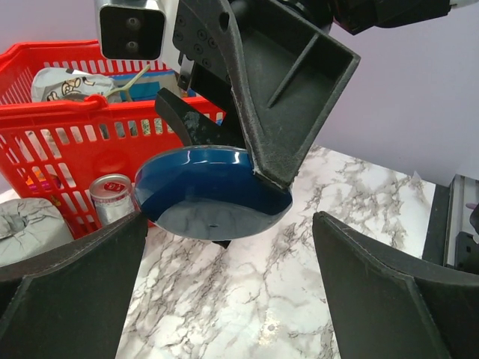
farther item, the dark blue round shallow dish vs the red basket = red basket
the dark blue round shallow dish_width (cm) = 6.6
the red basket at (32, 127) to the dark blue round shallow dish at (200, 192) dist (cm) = 30.4
